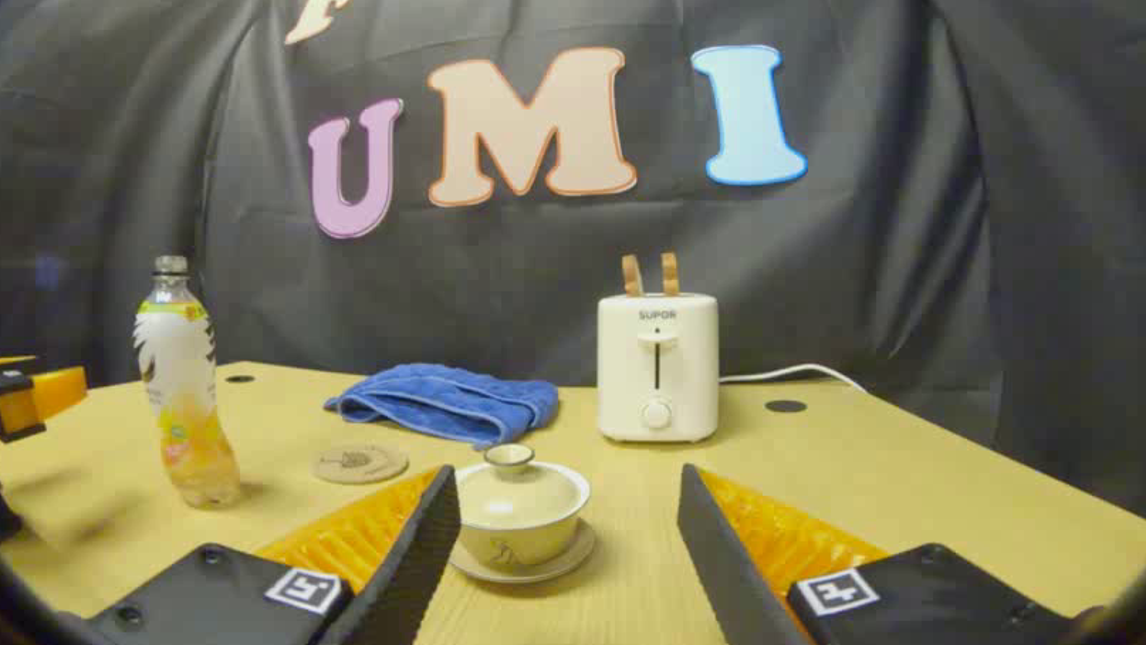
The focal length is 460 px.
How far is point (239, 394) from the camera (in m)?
0.60
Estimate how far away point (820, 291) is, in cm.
71.0
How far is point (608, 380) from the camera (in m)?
0.49
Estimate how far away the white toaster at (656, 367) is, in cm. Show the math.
True size: about 13.2 cm
Edge pixels: (598, 367), (719, 367)
Size in pixels = 719 - 598 = 121 px
Distance from the camera = focal length * true size / size in pixels = 460 * 13.2 / 121 = 50.2 cm
